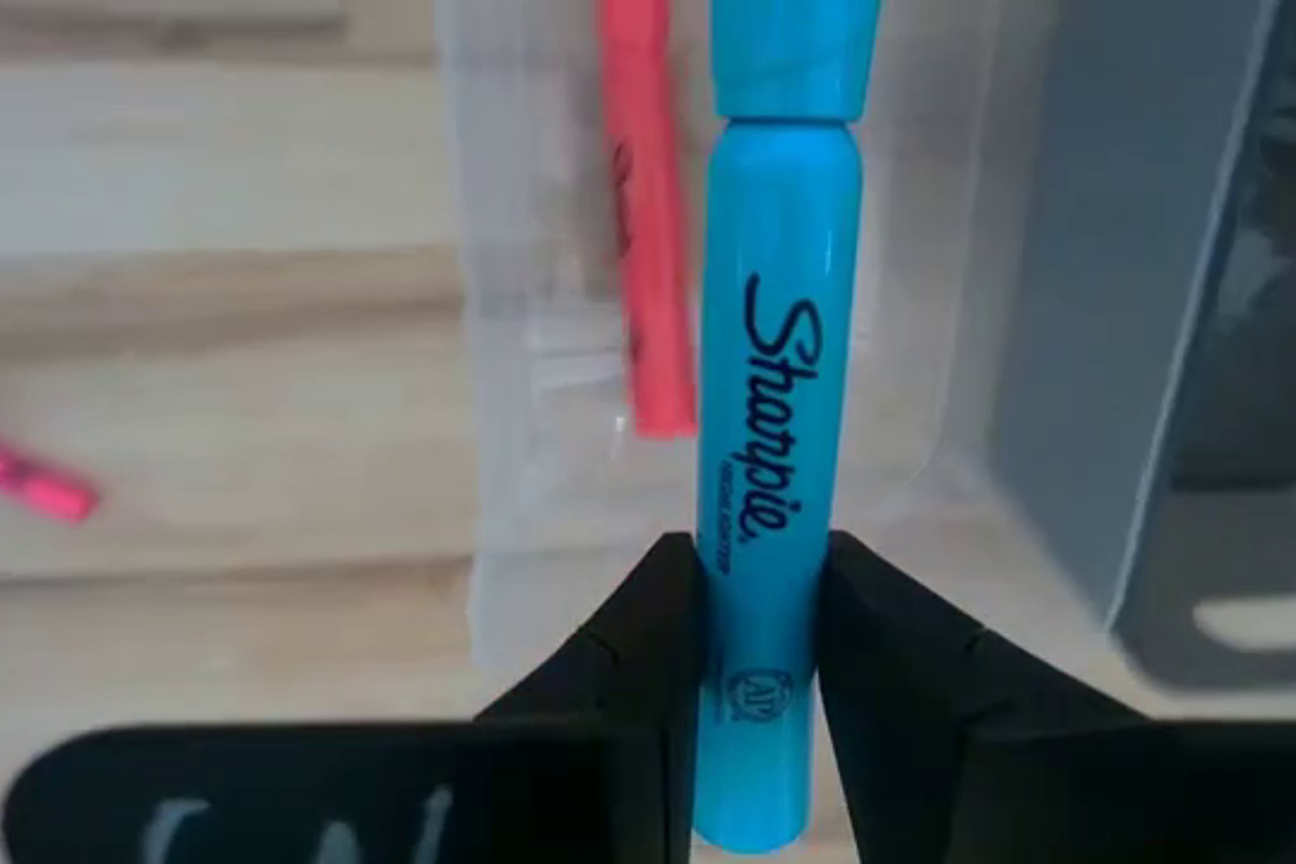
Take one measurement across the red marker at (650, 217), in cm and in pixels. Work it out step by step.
Real size: about 1.8 cm
Opposite edges: (617, 221), (688, 214)
Apparent size = sqrt((688 - 617)^2 + (221 - 214)^2) = 71 px
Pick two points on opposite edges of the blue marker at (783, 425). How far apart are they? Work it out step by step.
Real size: about 1.5 cm
Opposite edges: (698, 423), (842, 428)
Apparent size = sqrt((842 - 698)^2 + (428 - 423)^2) = 144 px
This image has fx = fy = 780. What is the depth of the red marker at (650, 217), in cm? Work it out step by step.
Depth = focal length * real size / apparent size = 780 * 1.8 / 71 = 19.8 cm
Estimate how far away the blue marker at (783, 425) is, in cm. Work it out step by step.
Depth = focal length * real size / apparent size = 780 * 1.5 / 144 = 8.1 cm
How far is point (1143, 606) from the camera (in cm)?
20.0
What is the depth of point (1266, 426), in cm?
24.7
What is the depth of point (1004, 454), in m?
0.23
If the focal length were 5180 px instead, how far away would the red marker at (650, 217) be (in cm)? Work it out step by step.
Depth = focal length * real size / apparent size = 5180 * 1.8 / 71 = 131.3 cm
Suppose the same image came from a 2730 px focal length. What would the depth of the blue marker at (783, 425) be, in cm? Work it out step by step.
Depth = focal length * real size / apparent size = 2730 * 1.5 / 144 = 28.4 cm
